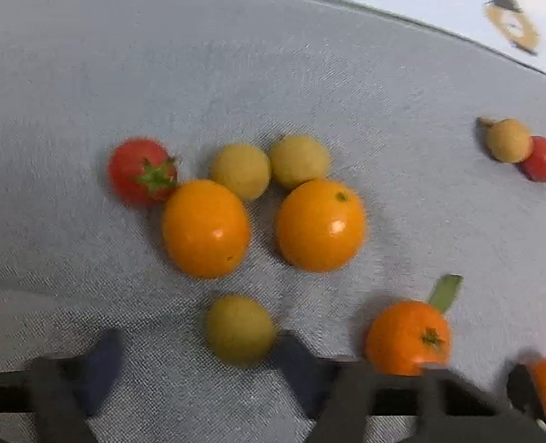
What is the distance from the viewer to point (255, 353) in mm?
148

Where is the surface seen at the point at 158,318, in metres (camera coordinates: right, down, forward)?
(-0.045, 0.039, 0.157)

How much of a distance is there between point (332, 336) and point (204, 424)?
0.064 m

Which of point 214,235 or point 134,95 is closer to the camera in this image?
point 214,235

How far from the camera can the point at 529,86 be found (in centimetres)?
26.4

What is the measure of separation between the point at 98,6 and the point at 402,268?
0.704 ft

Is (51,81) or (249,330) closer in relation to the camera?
(249,330)

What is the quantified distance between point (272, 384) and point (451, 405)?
8.8 centimetres

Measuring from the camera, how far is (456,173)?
0.216 meters

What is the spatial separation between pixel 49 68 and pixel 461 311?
0.793ft

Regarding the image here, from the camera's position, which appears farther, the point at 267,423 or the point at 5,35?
the point at 5,35

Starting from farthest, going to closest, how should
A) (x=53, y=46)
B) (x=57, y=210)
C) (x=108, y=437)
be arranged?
(x=53, y=46)
(x=57, y=210)
(x=108, y=437)

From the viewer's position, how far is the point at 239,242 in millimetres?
154

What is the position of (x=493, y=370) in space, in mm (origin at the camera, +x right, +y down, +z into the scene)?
(117, 74, 183)

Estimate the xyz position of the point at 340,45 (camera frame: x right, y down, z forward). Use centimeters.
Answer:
(4.3, -10.3, 22.7)

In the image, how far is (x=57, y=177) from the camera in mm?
165

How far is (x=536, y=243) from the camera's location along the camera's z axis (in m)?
0.217

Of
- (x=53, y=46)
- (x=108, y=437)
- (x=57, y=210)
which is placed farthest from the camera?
(x=53, y=46)

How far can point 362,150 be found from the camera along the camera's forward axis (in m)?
0.205

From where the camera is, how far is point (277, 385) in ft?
0.517

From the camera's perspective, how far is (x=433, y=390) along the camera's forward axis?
8.4 centimetres

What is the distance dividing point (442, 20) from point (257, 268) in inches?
9.17

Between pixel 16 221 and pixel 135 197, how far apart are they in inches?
2.19
